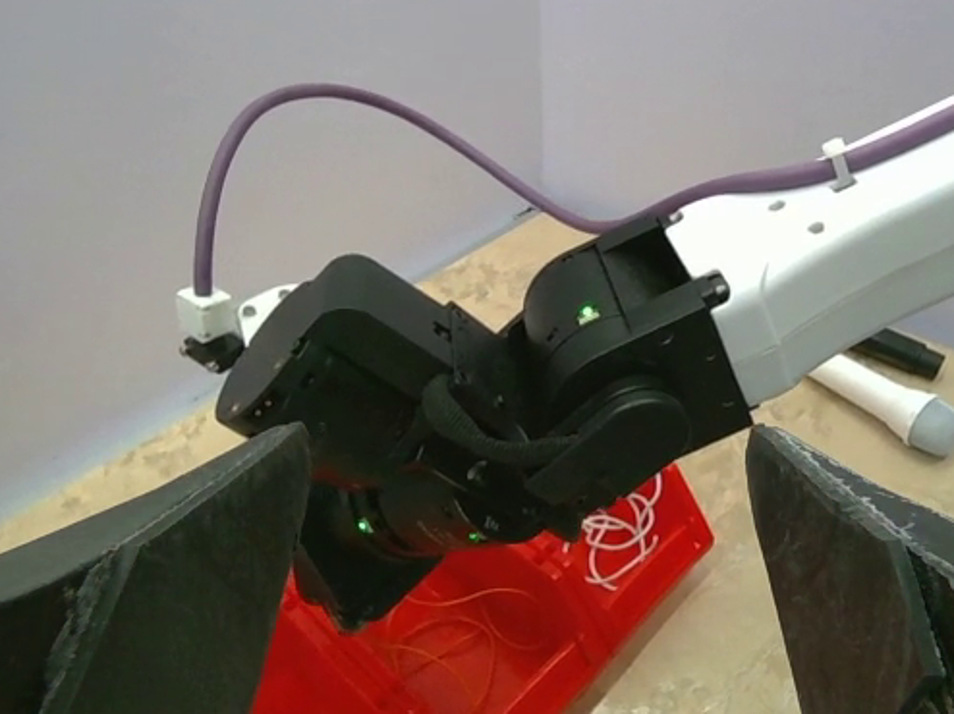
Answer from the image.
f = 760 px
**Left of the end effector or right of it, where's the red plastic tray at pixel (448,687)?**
left

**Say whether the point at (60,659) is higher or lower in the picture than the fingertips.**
lower

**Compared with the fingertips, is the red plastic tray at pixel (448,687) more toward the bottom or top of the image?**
bottom

